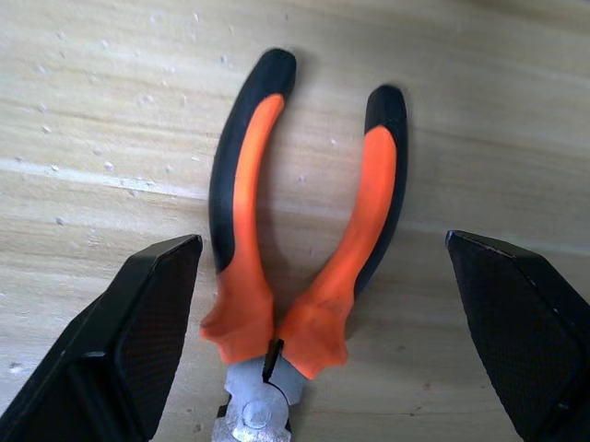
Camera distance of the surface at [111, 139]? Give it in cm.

11.4

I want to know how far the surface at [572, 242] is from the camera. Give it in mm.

132

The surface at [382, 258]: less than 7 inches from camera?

Yes.

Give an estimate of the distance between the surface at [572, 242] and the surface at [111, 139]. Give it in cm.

16.4

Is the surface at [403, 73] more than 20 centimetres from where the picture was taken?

No.

